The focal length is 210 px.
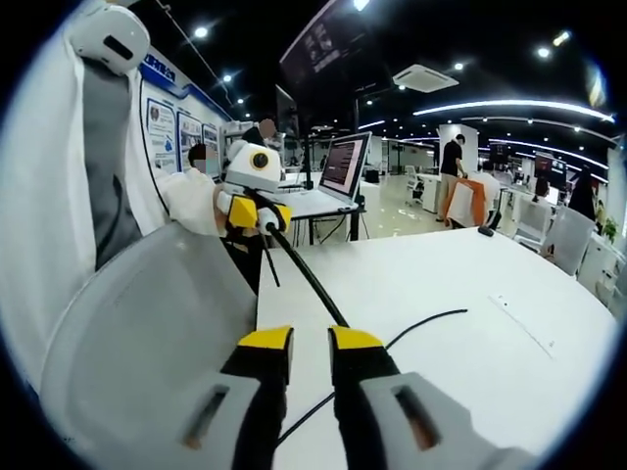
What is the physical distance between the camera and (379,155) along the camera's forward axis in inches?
185.51

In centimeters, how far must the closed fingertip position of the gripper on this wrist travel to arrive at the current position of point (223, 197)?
18.4

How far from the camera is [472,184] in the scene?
72.63 inches

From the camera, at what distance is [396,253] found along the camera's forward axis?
65.7 cm

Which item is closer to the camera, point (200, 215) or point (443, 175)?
point (200, 215)

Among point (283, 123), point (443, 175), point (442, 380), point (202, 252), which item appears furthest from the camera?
point (443, 175)

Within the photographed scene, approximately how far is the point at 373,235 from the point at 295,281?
2.306m

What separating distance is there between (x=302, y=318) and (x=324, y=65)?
0.760 m

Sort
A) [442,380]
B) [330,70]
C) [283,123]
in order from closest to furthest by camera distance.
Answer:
[442,380] < [330,70] < [283,123]

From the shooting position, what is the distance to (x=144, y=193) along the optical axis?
0.800 ft

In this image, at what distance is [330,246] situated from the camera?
0.724 metres

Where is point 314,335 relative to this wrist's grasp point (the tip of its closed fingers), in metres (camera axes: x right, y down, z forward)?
(-0.003, 0.124, 0.231)

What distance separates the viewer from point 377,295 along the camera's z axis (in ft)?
1.506

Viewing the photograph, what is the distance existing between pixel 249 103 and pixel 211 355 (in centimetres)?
493.1

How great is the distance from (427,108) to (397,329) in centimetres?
512.2

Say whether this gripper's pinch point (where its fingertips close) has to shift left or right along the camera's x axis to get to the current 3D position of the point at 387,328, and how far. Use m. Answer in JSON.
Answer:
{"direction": "right", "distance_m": 0.139}

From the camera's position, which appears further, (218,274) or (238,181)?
(218,274)

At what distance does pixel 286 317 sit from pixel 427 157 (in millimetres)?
5638

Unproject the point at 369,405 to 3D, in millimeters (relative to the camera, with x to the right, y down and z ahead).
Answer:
(17, 52, 46)

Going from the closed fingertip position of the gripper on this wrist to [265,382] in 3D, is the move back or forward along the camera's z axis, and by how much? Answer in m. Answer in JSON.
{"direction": "back", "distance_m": 0.066}

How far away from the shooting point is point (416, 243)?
0.727 m

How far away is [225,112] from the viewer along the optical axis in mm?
3566

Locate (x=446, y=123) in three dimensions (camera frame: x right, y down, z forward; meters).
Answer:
(3.571, -3.040, 4.141)

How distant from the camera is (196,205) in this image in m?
0.305

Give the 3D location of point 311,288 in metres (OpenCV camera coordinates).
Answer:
(-0.008, 0.129, 0.500)

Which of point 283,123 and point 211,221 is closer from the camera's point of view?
point 211,221

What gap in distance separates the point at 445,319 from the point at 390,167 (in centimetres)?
510.2
